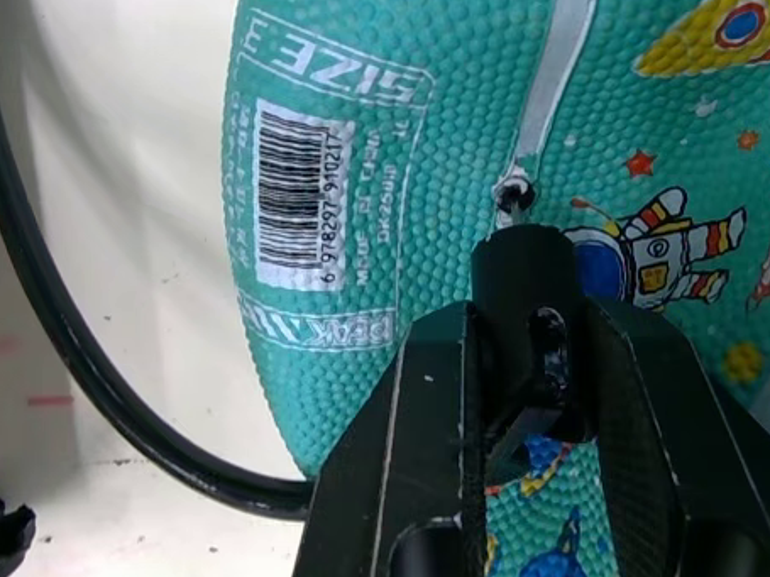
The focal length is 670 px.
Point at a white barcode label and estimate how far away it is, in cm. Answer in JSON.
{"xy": [303, 151], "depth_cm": 9.6}
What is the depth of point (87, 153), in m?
0.166
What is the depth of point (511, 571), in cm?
11.2
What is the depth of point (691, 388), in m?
0.075
